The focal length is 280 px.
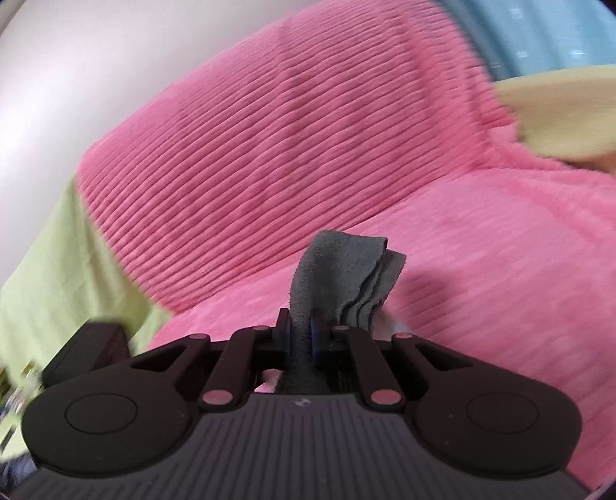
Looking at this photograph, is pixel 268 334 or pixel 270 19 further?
pixel 270 19

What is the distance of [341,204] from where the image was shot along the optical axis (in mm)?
451

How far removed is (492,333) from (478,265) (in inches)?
3.48

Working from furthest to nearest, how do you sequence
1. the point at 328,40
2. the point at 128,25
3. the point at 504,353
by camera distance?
the point at 128,25 → the point at 328,40 → the point at 504,353

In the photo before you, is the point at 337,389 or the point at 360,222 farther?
the point at 360,222

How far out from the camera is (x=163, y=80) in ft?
1.719

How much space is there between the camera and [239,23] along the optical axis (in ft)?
1.600

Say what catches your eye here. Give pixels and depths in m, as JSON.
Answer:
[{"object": "pink blanket", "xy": [308, 154], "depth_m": 0.426}, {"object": "grey cloth", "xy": [347, 277], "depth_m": 0.148}]

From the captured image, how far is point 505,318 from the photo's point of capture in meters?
0.165

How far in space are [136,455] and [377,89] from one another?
0.482 m

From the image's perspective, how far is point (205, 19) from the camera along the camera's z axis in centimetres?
48.2

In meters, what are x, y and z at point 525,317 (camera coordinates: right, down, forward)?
(0.157, 0.051, 0.152)

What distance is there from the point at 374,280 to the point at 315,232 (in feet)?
1.045

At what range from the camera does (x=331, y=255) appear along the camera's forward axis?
15.9cm

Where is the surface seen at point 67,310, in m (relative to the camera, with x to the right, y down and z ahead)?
(-0.602, 0.169, 0.556)

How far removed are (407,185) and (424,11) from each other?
32.9 cm

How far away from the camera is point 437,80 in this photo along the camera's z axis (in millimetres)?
375

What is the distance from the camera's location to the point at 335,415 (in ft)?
0.168
